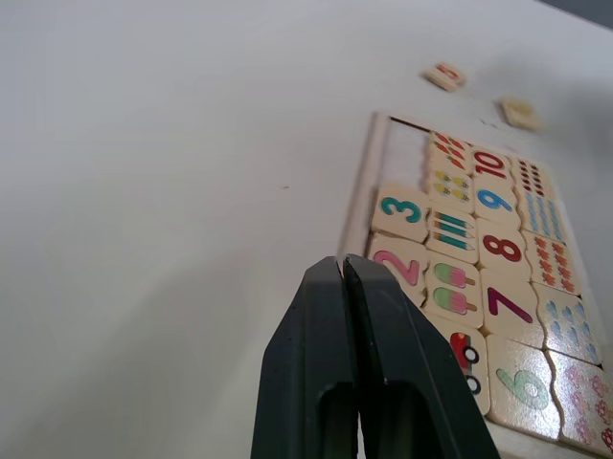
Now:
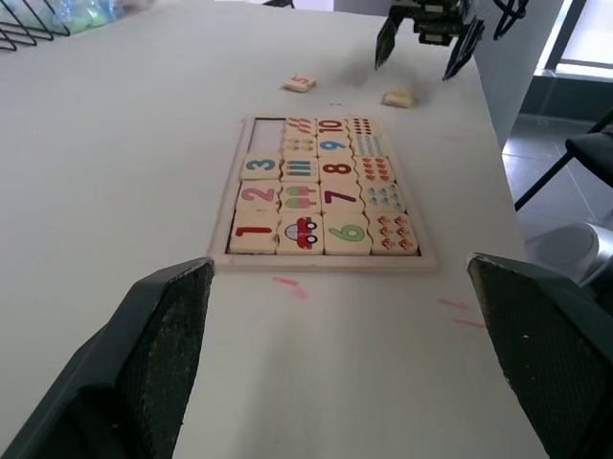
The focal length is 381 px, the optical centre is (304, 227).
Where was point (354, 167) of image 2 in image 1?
[525, 252]
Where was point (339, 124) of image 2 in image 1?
[501, 165]
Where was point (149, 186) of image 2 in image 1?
[240, 198]
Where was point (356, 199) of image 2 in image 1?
[532, 318]
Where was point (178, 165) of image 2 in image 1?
[283, 170]
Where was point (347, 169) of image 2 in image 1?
[515, 253]
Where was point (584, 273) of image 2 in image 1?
out of view
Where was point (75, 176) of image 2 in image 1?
[139, 146]
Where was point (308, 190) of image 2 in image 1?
[465, 279]
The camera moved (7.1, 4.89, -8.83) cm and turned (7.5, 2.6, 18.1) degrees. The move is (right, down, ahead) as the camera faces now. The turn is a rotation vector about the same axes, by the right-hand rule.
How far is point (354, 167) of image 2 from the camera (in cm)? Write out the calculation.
Same point in image 1: (525, 252)
Lens distortion: small
With the camera's turn undone = (525, 252) rotated by (-7.5, -2.6, -18.1) degrees = (508, 234)
Parallax in x = 508 - 354 = 154 px
Pixels from centre = 508 - 304 = 204 px
Depth = (focal length · move right - pixels from centre · move ahead) / parallax = (381 · 7.1 - 204 · (-8.83)) / 154 = (2705.1 - (-1801.32)) / 154 = 4506.42 / 154 = 29.3 cm
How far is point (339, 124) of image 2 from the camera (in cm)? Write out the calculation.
Same point in image 1: (501, 165)
Lens distortion: small
With the camera's turn undone = (501, 165) rotated by (-7.5, -2.6, -18.1) degrees = (456, 163)
Parallax in x = 456 - 339 = 117 px
Pixels from centre = 456 - 304 = 152 px
Depth = (focal length · move right - pixels from centre · move ahead) / parallax = (381 · 7.1 - 152 · (-8.83)) / 117 = (2705.1 - (-1342.16)) / 117 = 4047.26 / 117 = 34.6 cm
